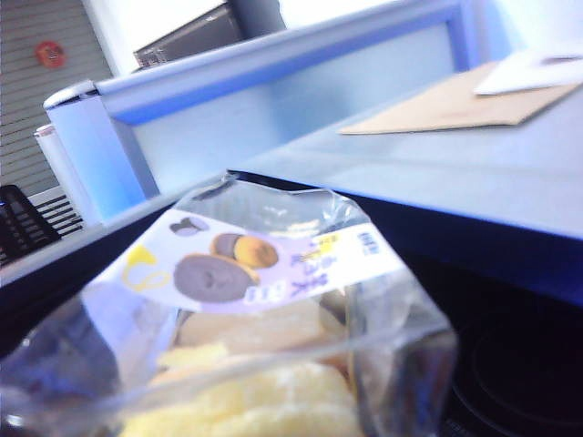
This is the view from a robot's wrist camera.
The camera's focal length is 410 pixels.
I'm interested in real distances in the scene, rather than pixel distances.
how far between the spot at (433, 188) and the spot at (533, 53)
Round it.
It's about 32cm.

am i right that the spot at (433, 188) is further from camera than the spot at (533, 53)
No.

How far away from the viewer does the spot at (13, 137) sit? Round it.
It's roughly 233cm from the lens.

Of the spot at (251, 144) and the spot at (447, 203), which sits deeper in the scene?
Looks like the spot at (251, 144).

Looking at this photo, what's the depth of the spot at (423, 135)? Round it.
26cm or so.

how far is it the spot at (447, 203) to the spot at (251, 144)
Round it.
~39cm

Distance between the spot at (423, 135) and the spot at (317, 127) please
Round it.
Straight line: 32cm.

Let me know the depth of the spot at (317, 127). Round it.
Maybe 57cm.

